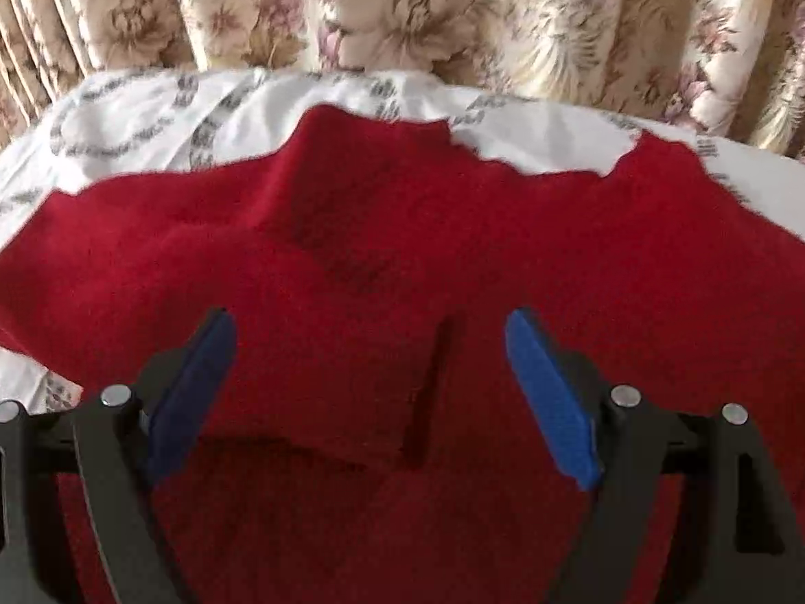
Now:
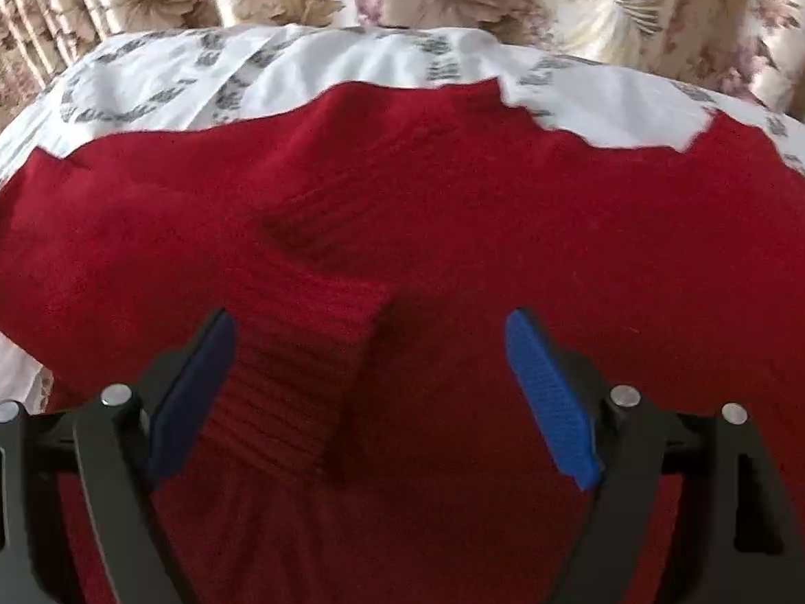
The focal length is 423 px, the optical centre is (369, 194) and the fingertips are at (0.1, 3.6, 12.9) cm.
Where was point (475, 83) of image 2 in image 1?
[422, 122]
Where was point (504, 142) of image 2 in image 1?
[451, 174]
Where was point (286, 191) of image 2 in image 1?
[269, 221]
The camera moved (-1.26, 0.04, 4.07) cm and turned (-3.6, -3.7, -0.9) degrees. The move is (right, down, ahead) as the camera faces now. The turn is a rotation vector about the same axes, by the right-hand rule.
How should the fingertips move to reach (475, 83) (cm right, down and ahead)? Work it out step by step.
In image 1: (422, 122)
Lens distortion: too large to triangulate
Estimated depth: about 21.2 cm
Right of the camera: about 5.6 cm
Down from the camera: about -5.9 cm
Offset = (right, down, depth) - fingertips = (5.6, -5.9, 21.2) - (0.1, 3.6, 12.9) = (5.5, -9.5, 8.3) cm
Between the fingers? no
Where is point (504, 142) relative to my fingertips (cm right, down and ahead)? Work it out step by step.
In image 1: (451, 174)
Lens distortion: too large to triangulate
Estimated depth: about 18.9 cm
Right of the camera: about 6.3 cm
Down from the camera: about -2.4 cm
Offset = (right, down, depth) - fingertips = (6.3, -2.4, 18.9) - (0.1, 3.6, 12.9) = (6.2, -6.0, 6.0) cm
Between the fingers? no
